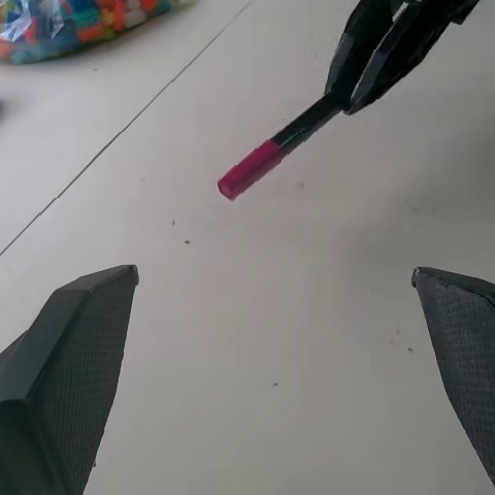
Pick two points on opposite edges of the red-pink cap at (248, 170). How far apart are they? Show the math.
True span ≈ 3.3 cm
Opposite edges: (221, 193), (278, 147)
Span in the image = √((278 − 221)² + (193 − 147)²) = 73 px
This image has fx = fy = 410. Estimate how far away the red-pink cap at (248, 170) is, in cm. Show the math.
Depth = focal length × true span ÷ span in the image = 410 × 3.3 ÷ 73 = 18.5 cm
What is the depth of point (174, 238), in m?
0.224
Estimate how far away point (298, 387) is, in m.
0.157
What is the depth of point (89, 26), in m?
0.440
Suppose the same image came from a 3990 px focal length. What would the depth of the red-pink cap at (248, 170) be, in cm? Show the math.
Depth = focal length × true span ÷ span in the image = 3990 × 3.3 ÷ 73 = 180.4 cm
